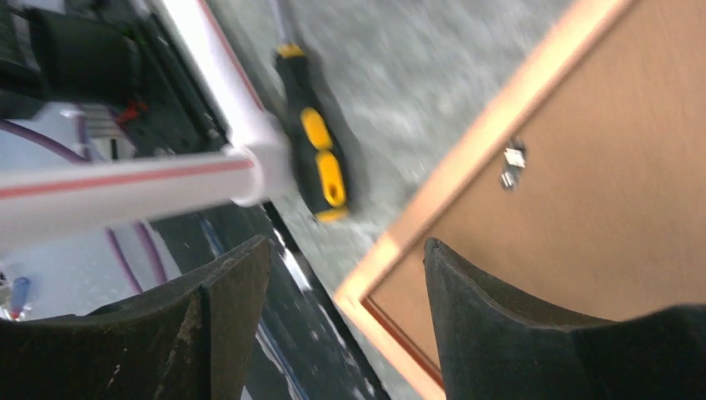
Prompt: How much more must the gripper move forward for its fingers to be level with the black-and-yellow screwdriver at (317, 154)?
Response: About 65 millimeters.

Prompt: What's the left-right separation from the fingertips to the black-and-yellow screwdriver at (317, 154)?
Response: 18 millimeters left to line up with the black-and-yellow screwdriver at (317, 154).

